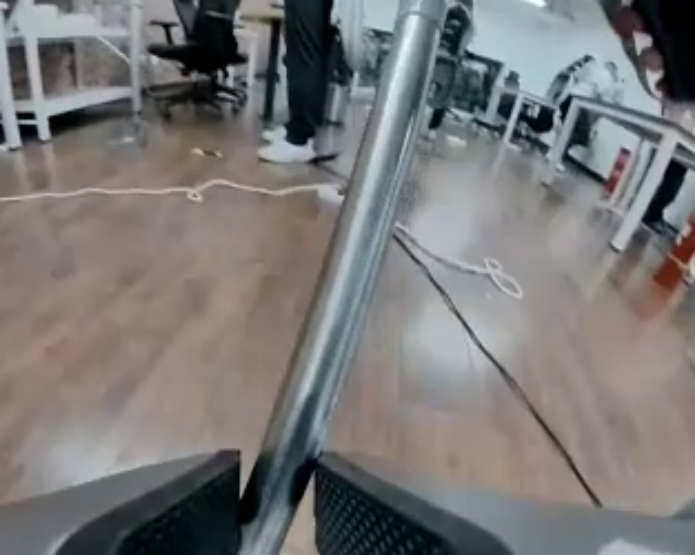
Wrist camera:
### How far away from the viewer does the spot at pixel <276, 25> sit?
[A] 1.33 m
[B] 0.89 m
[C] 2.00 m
[C]

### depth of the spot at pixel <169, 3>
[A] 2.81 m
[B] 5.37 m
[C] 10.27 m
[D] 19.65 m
[A]

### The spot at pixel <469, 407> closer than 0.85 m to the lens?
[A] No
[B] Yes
[B]

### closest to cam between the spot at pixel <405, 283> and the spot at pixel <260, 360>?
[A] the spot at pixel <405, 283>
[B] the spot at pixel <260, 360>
[B]

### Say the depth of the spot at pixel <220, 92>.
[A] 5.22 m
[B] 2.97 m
[B]

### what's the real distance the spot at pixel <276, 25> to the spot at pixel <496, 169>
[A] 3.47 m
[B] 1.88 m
[B]

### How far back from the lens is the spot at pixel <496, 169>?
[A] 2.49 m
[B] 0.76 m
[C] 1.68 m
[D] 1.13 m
[A]

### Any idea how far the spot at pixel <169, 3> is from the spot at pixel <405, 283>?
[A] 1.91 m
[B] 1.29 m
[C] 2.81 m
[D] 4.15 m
[D]

